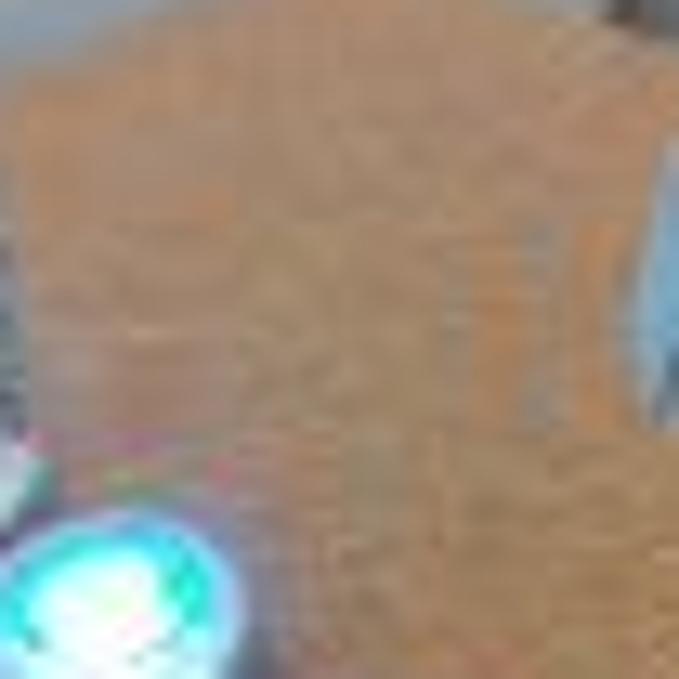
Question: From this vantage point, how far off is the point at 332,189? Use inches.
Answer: 20.3 in.

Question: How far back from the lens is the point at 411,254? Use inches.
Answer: 18.9 in.

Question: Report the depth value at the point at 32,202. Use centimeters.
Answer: 51.7 cm.

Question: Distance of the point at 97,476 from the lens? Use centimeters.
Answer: 40.1 cm.

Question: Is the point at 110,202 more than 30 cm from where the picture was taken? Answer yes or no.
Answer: Yes.

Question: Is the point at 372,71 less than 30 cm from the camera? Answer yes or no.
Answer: No.

